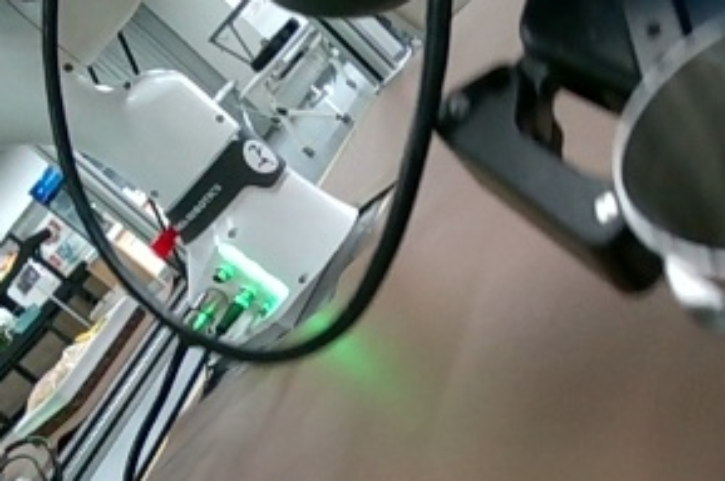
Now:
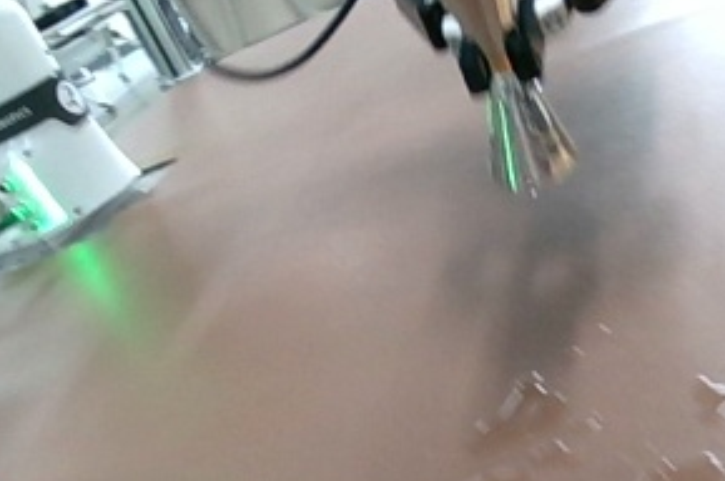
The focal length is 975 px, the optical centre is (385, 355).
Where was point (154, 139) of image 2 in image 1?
[368, 165]
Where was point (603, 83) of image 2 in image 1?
out of view
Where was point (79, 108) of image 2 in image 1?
[272, 165]
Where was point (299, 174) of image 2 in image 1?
hidden
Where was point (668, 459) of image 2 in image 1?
out of view
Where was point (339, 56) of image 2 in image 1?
out of view
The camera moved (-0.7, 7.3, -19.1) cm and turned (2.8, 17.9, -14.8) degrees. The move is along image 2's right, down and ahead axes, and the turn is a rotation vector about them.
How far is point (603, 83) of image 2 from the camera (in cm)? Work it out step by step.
In image 1: out of view, so can't triangulate
Estimated depth ≈ 71.6 cm
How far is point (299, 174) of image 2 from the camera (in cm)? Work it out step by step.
In image 1: hidden, so can't triangulate
Estimated depth ≈ 86.8 cm
